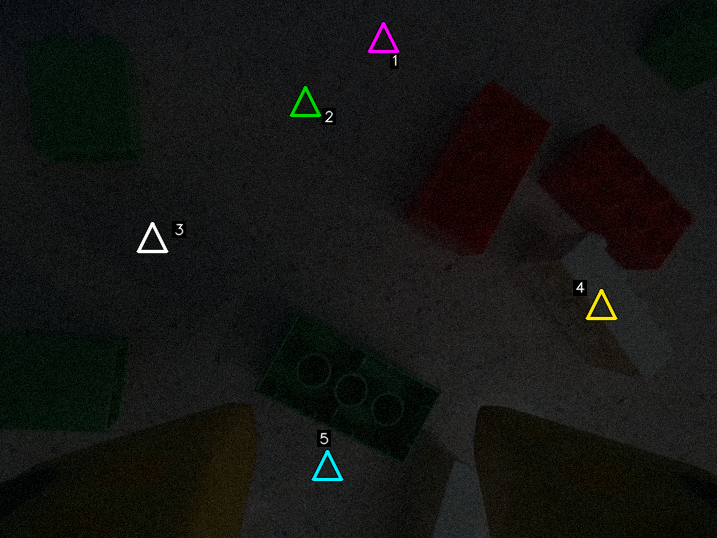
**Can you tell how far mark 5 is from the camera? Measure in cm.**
18.1 cm

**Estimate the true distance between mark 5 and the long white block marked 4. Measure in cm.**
12.9 cm

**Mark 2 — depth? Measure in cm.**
18.2 cm

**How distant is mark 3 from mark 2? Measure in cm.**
8.2 cm

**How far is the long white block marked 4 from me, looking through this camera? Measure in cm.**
17.3 cm

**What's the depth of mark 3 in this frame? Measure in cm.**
16.8 cm

